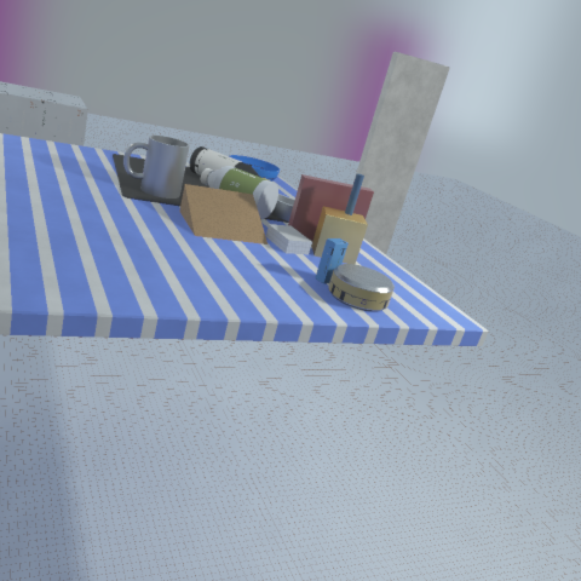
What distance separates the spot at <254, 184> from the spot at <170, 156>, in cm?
15

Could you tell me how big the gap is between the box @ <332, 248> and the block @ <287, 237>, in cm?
9

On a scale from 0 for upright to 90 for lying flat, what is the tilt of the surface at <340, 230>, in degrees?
0

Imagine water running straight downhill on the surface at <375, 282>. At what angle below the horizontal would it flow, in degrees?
1

